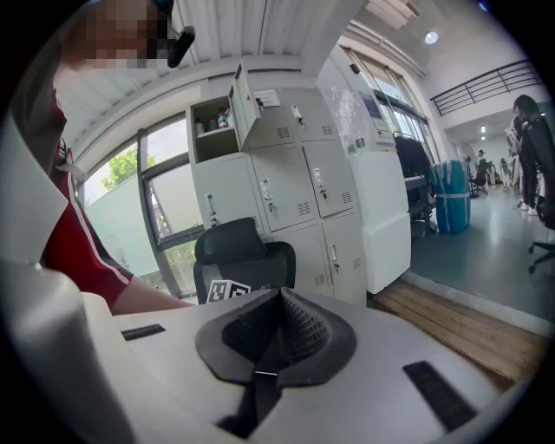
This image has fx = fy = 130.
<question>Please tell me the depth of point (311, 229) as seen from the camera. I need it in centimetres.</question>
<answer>72.7 centimeters</answer>
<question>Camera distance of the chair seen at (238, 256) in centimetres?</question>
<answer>53.6 centimeters</answer>
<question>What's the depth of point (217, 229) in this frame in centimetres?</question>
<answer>57.6 centimeters</answer>
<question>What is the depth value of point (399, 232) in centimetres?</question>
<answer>79.8 centimeters</answer>
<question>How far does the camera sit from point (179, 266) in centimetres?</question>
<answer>129.0 centimeters</answer>
